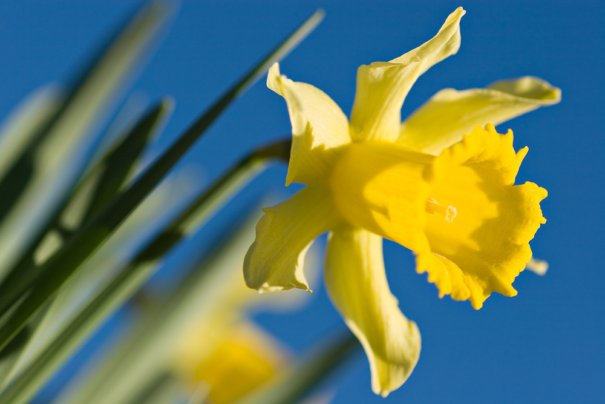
<question>What's the depth of the curved petal at (x=371, y=306) in this frame? Reply in plain English.</question>
<answer>Roughly 12.9 cm.</answer>
<question>What's the camera depth reading for the spot at (x=341, y=241)? Reply in plain English.</question>
<answer>The depth is 13.0 cm.</answer>
<question>Measure the curved petal at (x=371, y=306) to the spot at (x=410, y=183), straight line. Reply in plain English.</question>
<answer>Approximately 2.6 cm.</answer>
